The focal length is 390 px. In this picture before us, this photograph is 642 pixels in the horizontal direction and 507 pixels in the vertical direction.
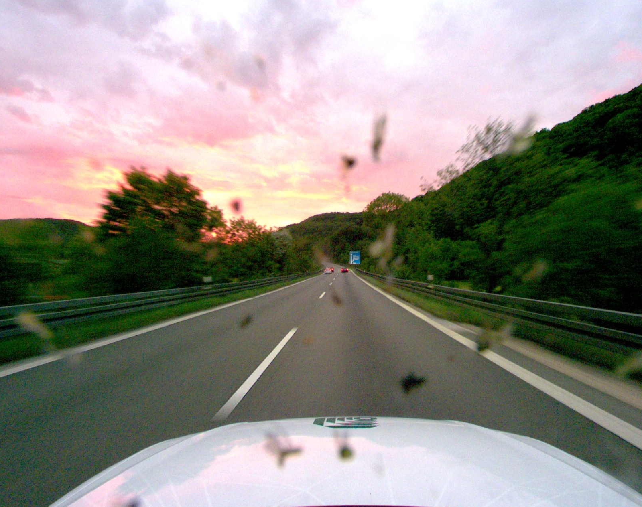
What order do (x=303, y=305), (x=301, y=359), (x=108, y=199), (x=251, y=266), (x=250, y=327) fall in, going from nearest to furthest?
1. (x=301, y=359)
2. (x=250, y=327)
3. (x=303, y=305)
4. (x=108, y=199)
5. (x=251, y=266)

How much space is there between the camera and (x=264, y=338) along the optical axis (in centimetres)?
902

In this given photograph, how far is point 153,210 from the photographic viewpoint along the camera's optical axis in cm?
2792

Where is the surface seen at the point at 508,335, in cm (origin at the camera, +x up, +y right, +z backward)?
(-194, 448, -897)

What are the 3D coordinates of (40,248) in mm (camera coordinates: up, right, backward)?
(132, -8401, -12142)

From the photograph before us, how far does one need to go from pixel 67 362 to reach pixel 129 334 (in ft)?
10.5

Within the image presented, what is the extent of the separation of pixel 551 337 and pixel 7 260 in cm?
1405

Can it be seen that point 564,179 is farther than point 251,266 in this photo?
No

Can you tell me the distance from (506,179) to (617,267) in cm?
1844

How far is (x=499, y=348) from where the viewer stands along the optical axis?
23.9ft

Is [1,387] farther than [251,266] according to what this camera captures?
No

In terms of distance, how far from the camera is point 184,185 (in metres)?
31.1

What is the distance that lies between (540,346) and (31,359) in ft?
31.6

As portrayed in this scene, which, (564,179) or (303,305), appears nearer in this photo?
(303,305)

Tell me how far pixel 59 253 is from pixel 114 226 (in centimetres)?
1663

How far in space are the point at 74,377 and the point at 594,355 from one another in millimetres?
8475

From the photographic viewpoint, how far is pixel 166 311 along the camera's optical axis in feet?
44.2

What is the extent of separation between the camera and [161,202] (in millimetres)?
32646

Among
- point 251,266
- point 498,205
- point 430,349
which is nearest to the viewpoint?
point 430,349

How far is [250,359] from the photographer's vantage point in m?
6.69

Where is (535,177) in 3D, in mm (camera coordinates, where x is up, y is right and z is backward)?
(5484, 15681, -27901)

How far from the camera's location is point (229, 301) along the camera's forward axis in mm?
20470

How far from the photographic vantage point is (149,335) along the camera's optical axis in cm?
984
